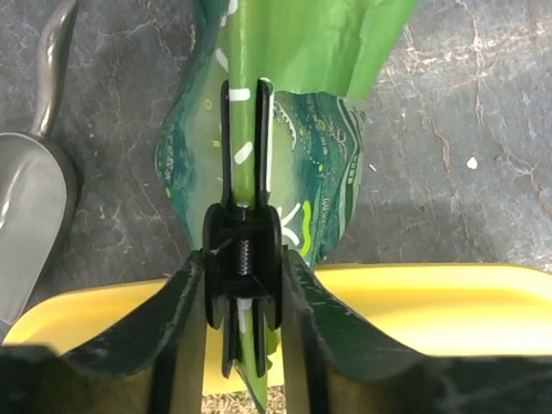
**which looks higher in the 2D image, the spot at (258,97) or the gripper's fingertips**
the spot at (258,97)

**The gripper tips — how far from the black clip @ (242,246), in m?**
0.012 m

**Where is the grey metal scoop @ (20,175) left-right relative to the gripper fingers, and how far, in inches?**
6.8 in to the left

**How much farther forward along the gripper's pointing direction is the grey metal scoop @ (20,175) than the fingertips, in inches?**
6.5 in

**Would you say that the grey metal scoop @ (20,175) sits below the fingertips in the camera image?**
no

